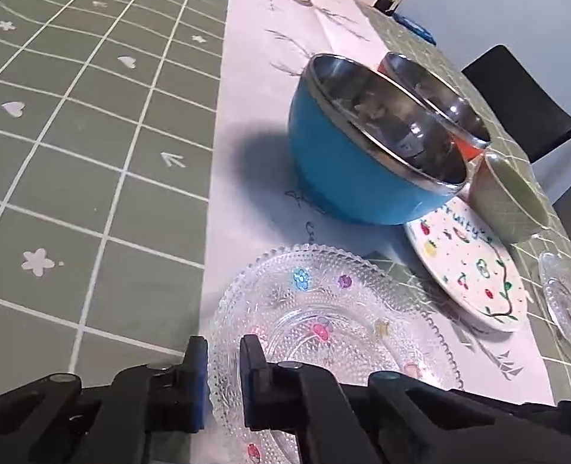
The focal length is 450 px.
1. Please estimate how far pixel (266,384) lies from pixel (157,402). Measure in millimetres.
29 mm
2. What's the camera depth reading for pixel (133,200) (millimetres)?
217 mm
3. From where this photo was taken, how far away is pixel (77,84) (millimetres)?
254 mm
4. How far away from the viewer does pixel (266,384) sit (millimetres)?
109 mm
5. How much farther away does pixel (497,269) sit than pixel (177,220) (millimetres)?
146 mm
6. does pixel (157,402) exceed 200 mm in distance from the camera
no
7. Compute the depth of pixel (90,196) in camera coordinates. Measure in millimetres.
204 mm
8. For the log: distance between pixel (497,269) and pixel (177,220) (millimetres)?
291 mm
